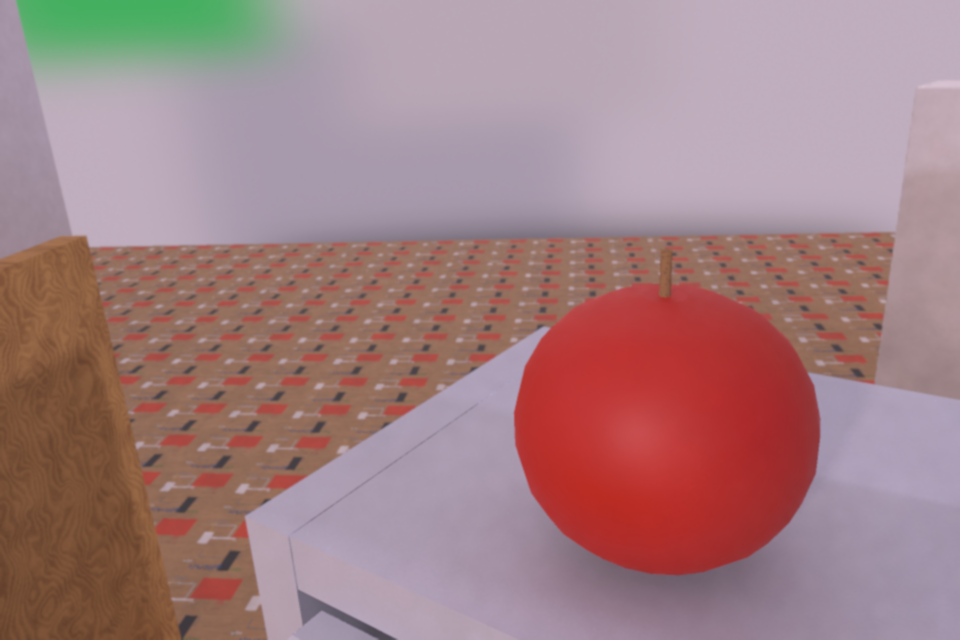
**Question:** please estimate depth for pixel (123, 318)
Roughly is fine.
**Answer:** 3.7 m

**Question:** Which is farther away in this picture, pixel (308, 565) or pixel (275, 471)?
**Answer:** pixel (275, 471)

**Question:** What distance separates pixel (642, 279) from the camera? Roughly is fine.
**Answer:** 3.8 m

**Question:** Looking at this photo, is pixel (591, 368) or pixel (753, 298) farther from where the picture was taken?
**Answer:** pixel (753, 298)

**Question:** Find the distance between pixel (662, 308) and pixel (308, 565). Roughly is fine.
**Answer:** 0.1 m

